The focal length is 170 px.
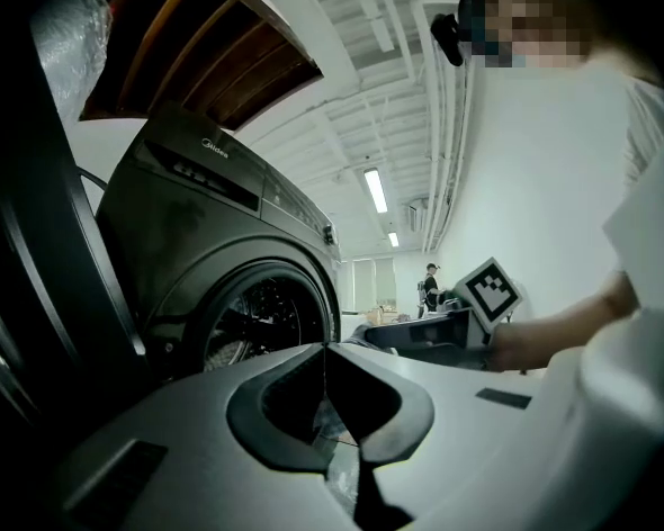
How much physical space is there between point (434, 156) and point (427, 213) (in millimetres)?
1649

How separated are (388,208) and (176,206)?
12.521 feet

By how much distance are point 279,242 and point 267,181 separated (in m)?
0.12

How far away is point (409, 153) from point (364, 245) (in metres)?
3.28

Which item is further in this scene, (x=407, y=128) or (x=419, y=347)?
(x=407, y=128)

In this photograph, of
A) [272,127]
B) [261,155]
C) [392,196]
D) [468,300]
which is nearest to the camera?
[468,300]

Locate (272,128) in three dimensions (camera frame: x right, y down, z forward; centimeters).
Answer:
(-61.8, -148.9, 147.7)

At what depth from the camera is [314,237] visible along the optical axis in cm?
41.1

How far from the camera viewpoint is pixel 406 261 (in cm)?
511.6

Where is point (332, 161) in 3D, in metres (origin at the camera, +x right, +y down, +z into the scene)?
(0.025, -1.545, 2.288)

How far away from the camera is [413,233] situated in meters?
4.70

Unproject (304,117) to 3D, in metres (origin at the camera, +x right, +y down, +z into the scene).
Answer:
(-0.254, -1.493, 1.371)

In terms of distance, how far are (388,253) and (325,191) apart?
127.16 inches

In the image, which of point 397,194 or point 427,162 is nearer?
point 427,162

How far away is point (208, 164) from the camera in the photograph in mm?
179

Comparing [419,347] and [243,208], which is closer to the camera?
[419,347]

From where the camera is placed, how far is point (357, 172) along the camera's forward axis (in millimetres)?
2301

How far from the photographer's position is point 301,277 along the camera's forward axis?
37.0 centimetres

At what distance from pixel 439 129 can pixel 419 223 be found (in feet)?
8.52

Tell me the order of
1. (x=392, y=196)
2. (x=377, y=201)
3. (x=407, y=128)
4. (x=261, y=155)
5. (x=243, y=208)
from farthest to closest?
1. (x=392, y=196)
2. (x=377, y=201)
3. (x=261, y=155)
4. (x=407, y=128)
5. (x=243, y=208)

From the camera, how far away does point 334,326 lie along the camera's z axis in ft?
1.62

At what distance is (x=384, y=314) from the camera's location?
5.19m

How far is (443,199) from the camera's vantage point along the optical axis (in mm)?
2712
